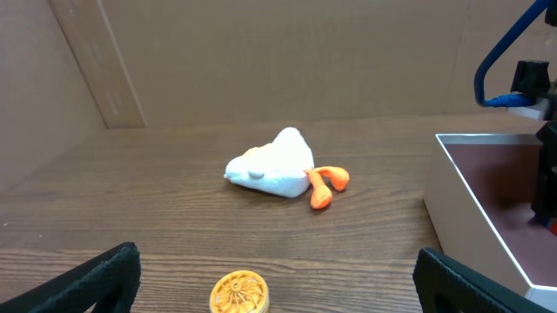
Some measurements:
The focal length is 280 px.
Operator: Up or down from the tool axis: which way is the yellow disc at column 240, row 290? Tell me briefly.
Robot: Go down.
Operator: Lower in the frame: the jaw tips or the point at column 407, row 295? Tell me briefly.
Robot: The point at column 407, row 295 is lower in the frame.
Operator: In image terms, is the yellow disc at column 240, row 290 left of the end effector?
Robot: yes
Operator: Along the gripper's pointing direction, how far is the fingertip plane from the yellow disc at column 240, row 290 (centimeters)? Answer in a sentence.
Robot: To be level with the yellow disc at column 240, row 290, the gripper must still advance 9.9 centimeters.
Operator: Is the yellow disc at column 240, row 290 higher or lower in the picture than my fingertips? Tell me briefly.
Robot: In the picture, the yellow disc at column 240, row 290 appears lower than the fingertips.
